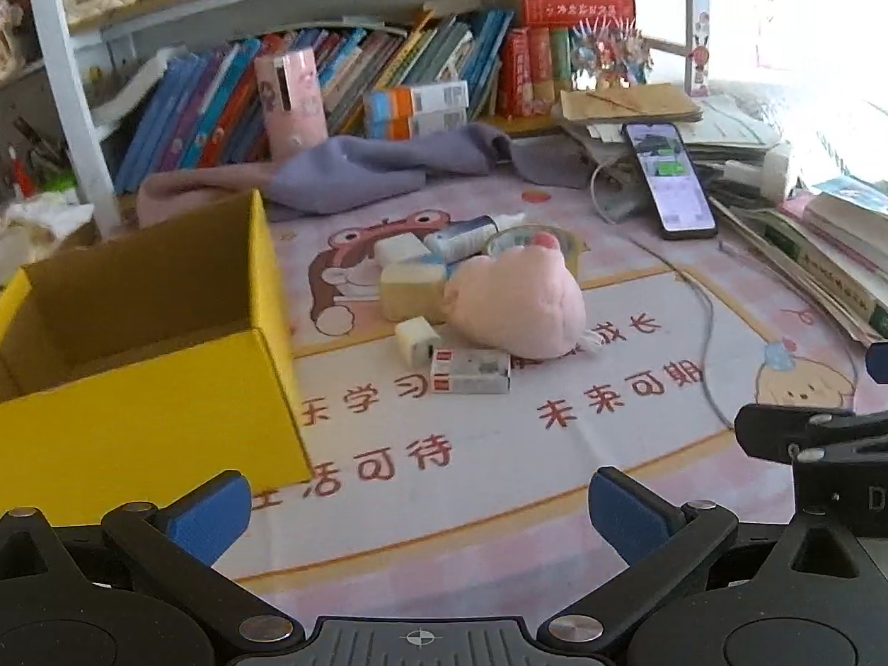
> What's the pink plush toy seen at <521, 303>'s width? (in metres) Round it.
0.09 metres
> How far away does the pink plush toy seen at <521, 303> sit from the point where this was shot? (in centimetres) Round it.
34 centimetres
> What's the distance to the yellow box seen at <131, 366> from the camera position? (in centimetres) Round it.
23 centimetres
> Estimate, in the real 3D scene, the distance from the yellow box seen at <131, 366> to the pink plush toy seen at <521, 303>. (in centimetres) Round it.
24 centimetres
